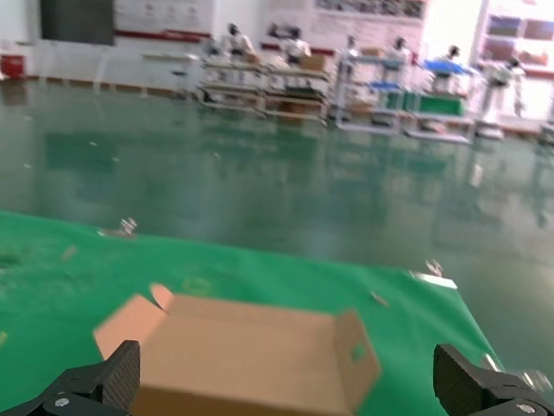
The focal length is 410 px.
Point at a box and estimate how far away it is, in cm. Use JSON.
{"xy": [225, 363], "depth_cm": 44.8}
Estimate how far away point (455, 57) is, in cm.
565.9
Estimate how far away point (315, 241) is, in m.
2.570
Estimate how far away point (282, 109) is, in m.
5.954
